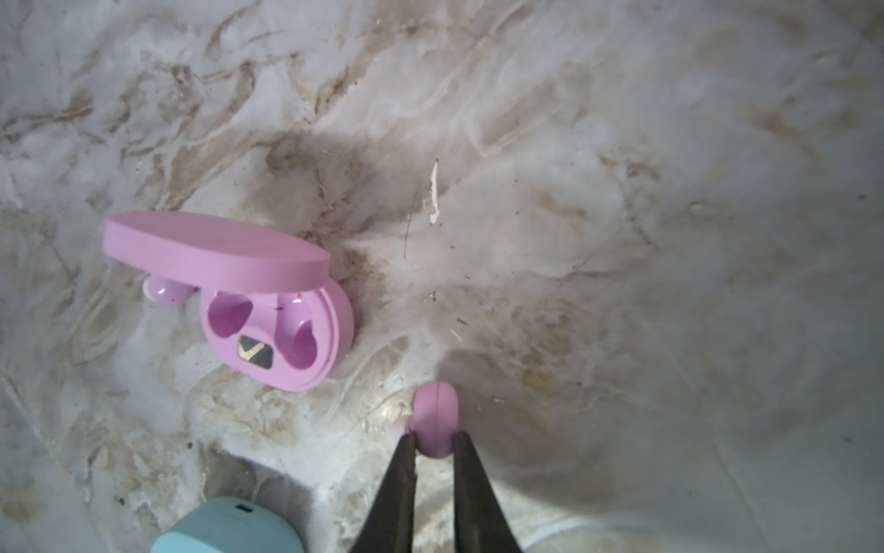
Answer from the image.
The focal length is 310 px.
Could you work out the full three-part move from my fingertips to the pink earbud seen at (164,291)? Reply in plain English. Move the gripper 11 centimeters left, 2 centimeters up and 5 centimeters forward.
Could you work out the full three-part move from my fingertips to the pink charging case seen at (274,308)? Reply in plain English. Move the gripper 5 centimeters left, 3 centimeters up and 3 centimeters forward.
Could you work out the full three-part move from my fingertips to the light blue case seen at (228,525)? Reply in plain English. Move the gripper 8 centimeters left, 5 centimeters down and 1 centimeter forward.
